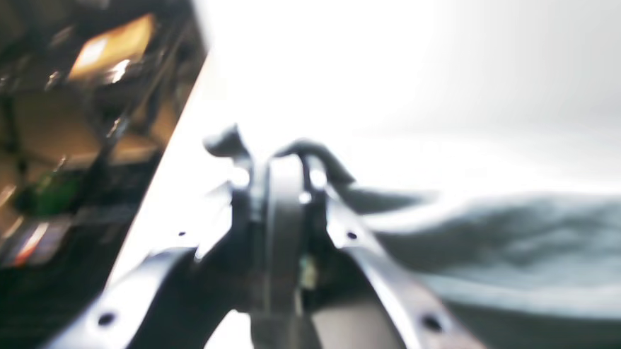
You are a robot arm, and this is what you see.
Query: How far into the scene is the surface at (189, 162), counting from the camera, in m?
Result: 0.733m
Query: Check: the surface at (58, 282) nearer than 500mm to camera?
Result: No
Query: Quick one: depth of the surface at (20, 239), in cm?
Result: 93.4cm
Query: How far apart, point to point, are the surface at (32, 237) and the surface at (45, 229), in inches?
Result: 1.5in
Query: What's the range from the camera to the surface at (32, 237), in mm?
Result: 935mm
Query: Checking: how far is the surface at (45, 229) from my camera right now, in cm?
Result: 95.1cm
